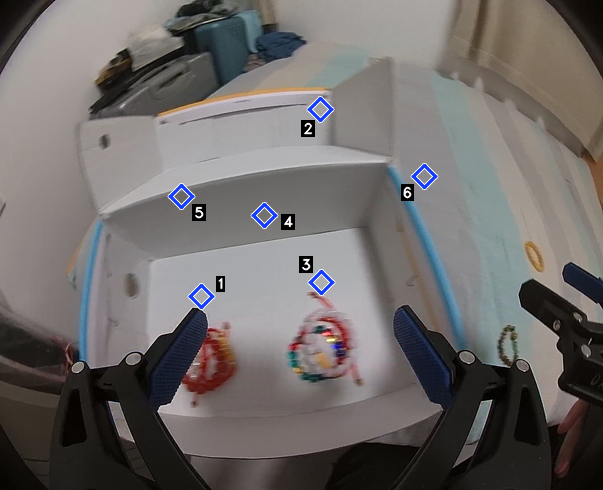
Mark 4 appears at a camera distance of 26.7 cm.
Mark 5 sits 21.3 cm from the camera.
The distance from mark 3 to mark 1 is 15.5 cm.
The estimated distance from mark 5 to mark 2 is 31.7 cm.
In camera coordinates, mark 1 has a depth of 27.8 cm.
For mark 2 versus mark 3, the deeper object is mark 2.
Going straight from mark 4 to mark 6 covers 32.6 cm.
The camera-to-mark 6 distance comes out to 39.1 cm.
